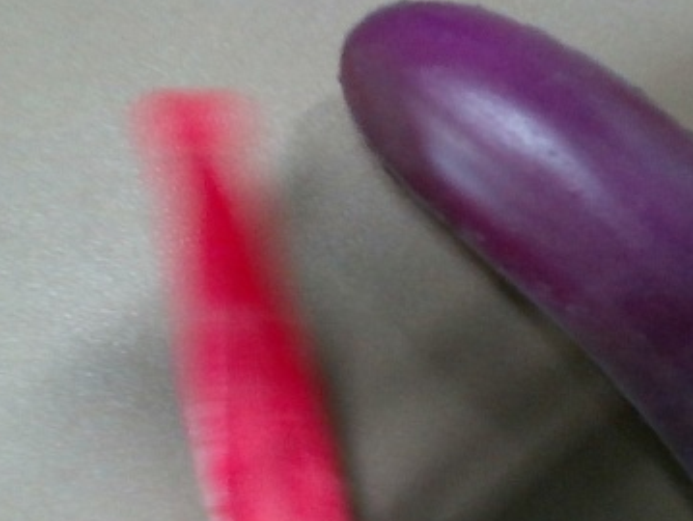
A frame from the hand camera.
Where along the depth axis is the spot seen at (261, 467), counting from the camera in millimetres? Format: JSON -> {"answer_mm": 142}
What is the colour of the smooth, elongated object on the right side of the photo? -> Purple
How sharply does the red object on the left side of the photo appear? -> It is noticeably blurred
The spot at (350, 147) or the spot at (435, 116), farther from camera? Format: JSON -> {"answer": "spot at (350, 147)"}
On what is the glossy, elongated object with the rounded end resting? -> The glossy, elongated object is resting on a plain grey surface.
